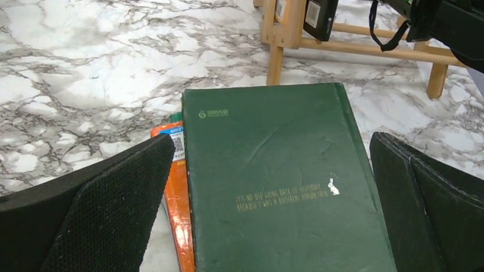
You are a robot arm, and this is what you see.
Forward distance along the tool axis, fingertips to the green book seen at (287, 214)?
10 mm or so.
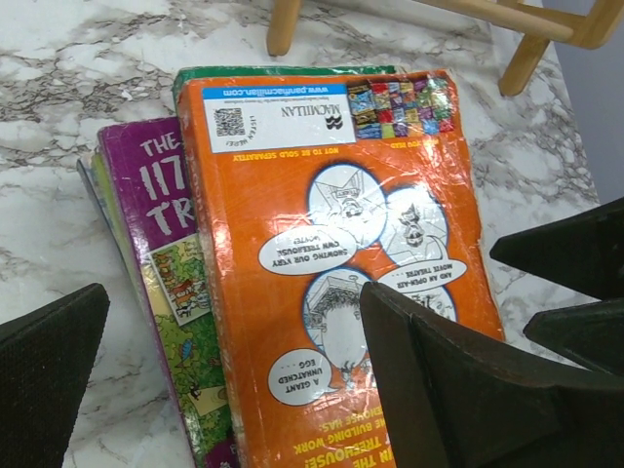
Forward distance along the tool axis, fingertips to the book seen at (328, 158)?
65 mm or so.
